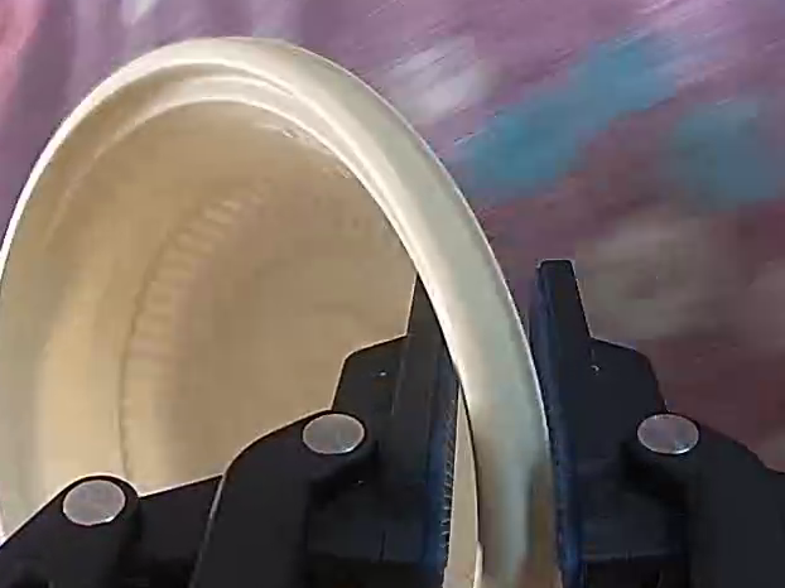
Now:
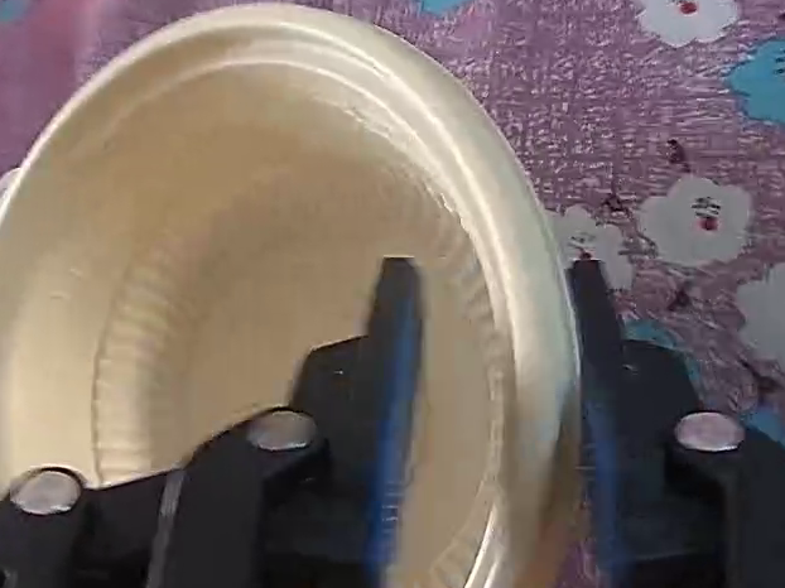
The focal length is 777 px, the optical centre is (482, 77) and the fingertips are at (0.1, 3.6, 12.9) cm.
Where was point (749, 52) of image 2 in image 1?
[495, 118]
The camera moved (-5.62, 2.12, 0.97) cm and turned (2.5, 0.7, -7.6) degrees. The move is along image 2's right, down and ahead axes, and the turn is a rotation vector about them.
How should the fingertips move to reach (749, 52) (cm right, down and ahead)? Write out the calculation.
In image 1: (495, 118)
Lens distortion: small
Corrected for the turn = (495, 118) rotated by (-2.5, -0.7, 7.6) degrees = (478, 153)
Shift in x = 478 - 749 = -271 px
Pixels from centre = 478 - 482 = -4 px
Depth = (focal length * move right - pixels from centre * move ahead) / shift = (777 * (-5.62) - (-4) * 0.97) / (-271) = (-4366.74 - (-3.88)) / (-271) = -4362.86 / (-271) = 16.1 cm
Right of the camera: about 5.8 cm
Down from the camera: about -0.6 cm
From the fingertips = (right, down, depth) - fingertips = (5.8, -0.6, 16.1) - (0.1, 3.6, 12.9) = (5.7, -4.2, 3.2) cm
Would closing now pinch that exact spot? no
